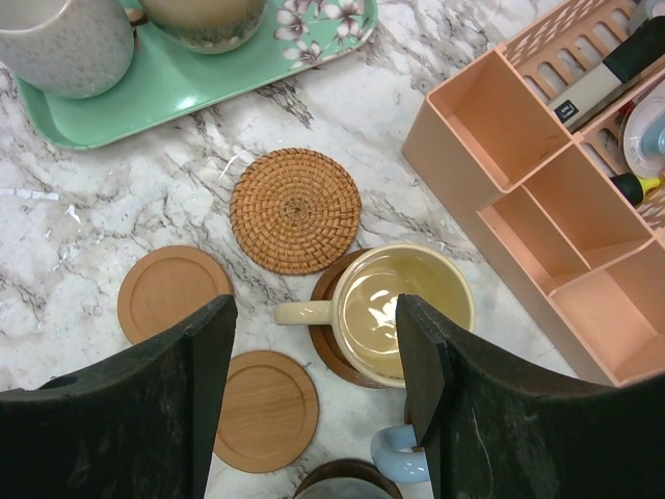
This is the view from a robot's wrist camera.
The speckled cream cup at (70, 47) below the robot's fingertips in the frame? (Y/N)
N

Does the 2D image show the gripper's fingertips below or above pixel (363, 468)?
above

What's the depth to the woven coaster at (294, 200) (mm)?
338 millimetres

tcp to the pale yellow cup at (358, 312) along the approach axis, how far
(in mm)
84 millimetres

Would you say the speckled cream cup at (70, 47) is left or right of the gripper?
left

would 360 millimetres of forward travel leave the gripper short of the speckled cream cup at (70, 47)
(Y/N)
N

